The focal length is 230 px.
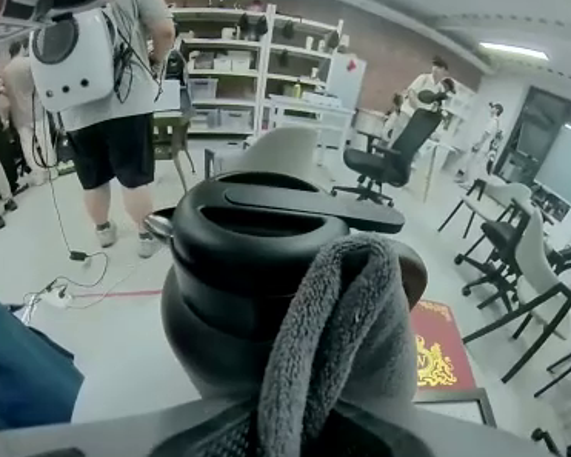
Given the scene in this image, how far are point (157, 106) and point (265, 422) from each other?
228.8 centimetres

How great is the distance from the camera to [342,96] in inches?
139.47

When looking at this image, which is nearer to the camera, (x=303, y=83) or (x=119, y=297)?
(x=119, y=297)

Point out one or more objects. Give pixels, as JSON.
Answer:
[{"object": "grey cloth", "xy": [322, 336]}]

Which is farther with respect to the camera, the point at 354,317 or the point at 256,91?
the point at 256,91

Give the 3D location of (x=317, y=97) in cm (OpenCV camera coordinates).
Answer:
(31.5, -135.4, 228.5)

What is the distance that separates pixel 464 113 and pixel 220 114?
498.8 cm

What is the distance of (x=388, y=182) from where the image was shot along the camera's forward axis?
1.905 m

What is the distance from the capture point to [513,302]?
1.321 m

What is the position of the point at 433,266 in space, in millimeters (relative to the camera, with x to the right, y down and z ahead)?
(1150, 266, 1588)

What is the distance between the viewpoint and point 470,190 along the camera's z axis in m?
1.836

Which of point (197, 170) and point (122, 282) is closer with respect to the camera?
point (122, 282)

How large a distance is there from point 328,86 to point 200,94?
1.880 metres

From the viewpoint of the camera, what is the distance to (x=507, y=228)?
131.4 cm

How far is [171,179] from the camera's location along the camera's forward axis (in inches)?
88.77

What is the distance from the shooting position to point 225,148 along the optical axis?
3221 millimetres

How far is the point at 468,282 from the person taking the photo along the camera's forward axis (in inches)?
58.27

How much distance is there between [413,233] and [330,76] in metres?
2.764
